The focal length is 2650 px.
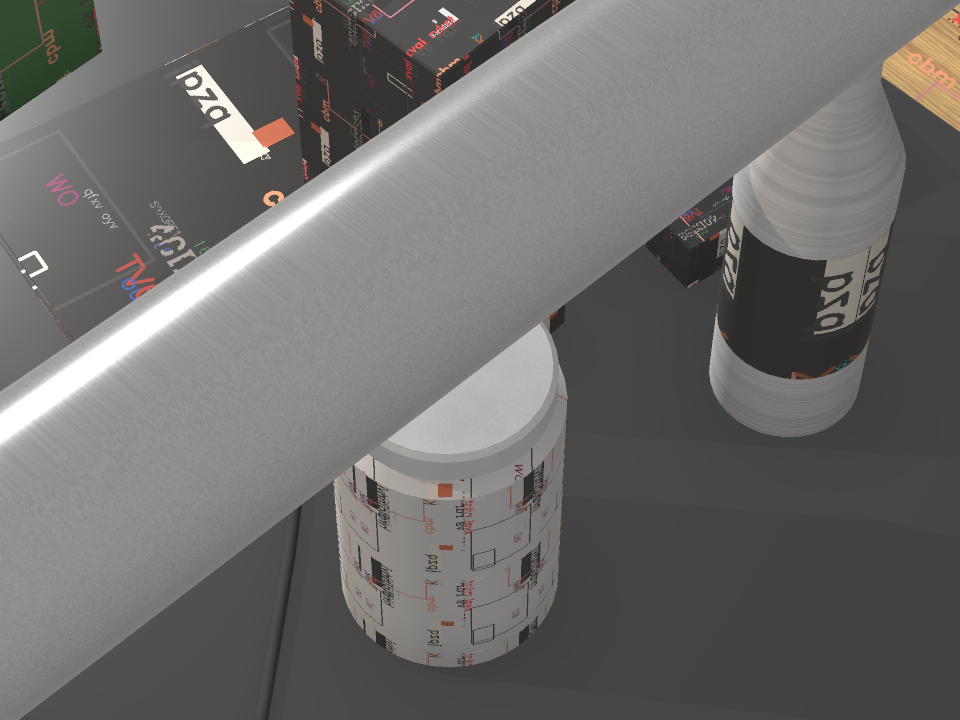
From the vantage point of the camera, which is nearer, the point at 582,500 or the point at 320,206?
the point at 320,206

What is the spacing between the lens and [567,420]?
1.045 m

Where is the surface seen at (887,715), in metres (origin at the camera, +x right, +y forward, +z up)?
(0.149, 0.971, -0.130)

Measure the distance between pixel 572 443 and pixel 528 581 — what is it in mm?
104

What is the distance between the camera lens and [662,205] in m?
0.568

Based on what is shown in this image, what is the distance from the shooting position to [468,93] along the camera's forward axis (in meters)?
0.556

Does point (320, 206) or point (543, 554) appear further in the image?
point (543, 554)

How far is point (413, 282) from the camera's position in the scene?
52.4 cm

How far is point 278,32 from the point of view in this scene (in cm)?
115.0

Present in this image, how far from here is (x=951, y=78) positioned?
6.497 feet

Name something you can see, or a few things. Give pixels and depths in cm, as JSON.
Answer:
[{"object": "bottle", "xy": [807, 265], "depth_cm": 95.0}]

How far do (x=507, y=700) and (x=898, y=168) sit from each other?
0.240m

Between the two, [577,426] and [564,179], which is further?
[577,426]

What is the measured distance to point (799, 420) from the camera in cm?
103.2

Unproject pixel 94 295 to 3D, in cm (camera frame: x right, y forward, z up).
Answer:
(-15.5, 106.8, 2.6)

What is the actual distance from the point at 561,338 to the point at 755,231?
14.0 centimetres

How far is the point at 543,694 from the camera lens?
976 mm

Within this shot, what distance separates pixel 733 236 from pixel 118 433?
51.0 centimetres
